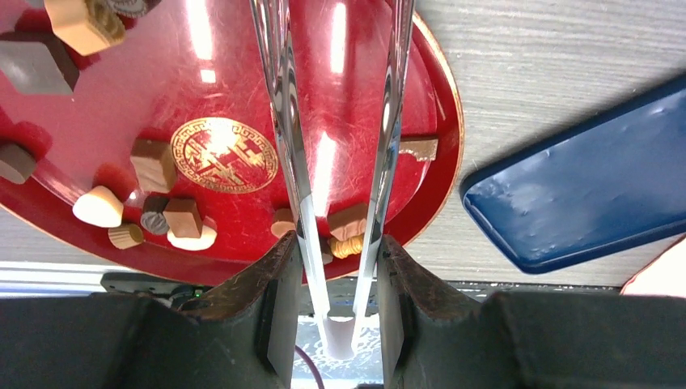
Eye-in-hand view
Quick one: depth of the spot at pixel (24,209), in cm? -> It's 24.3 centimetres away.
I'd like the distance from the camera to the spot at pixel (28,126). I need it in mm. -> Approximately 213 millimetres.
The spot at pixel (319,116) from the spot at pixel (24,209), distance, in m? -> Roughly 0.220 metres in a straight line.
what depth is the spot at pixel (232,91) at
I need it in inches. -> Looks like 7.8 inches.
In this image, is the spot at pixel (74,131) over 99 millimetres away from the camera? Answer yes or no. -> yes
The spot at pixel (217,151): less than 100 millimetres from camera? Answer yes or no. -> no
